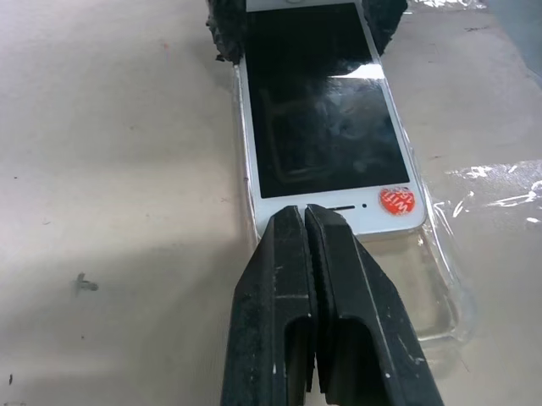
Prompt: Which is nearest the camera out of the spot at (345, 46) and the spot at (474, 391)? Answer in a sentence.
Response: That would be the spot at (474, 391).

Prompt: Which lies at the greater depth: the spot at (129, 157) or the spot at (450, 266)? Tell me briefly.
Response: Looks like the spot at (129, 157).

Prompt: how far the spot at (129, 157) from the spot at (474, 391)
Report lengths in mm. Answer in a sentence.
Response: I get 126 mm.

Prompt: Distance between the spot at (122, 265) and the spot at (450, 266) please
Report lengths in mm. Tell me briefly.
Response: Estimated: 98 mm.

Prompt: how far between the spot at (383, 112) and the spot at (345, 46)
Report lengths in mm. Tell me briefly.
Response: Best guess: 32 mm.

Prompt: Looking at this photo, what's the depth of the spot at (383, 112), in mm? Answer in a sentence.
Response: Its depth is about 116 mm.

